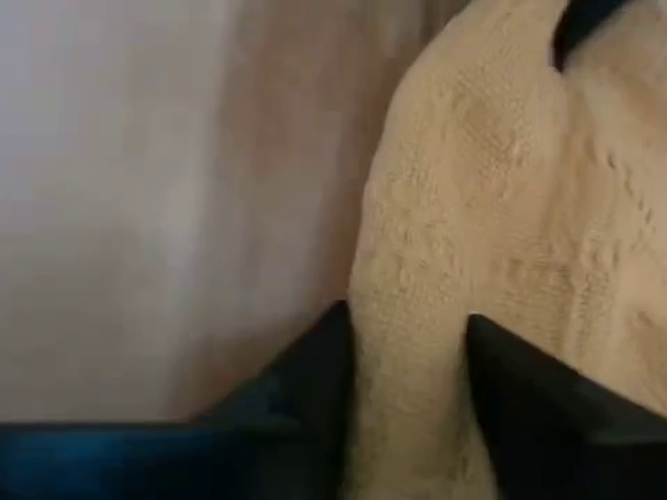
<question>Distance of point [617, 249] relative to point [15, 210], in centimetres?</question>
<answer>16.7</answer>
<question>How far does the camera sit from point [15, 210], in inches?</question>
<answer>3.1</answer>
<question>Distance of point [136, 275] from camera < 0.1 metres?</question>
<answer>Yes</answer>
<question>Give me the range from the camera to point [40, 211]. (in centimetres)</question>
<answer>8.0</answer>
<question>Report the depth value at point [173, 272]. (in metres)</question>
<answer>0.089</answer>
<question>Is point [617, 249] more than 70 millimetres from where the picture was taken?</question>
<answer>Yes</answer>
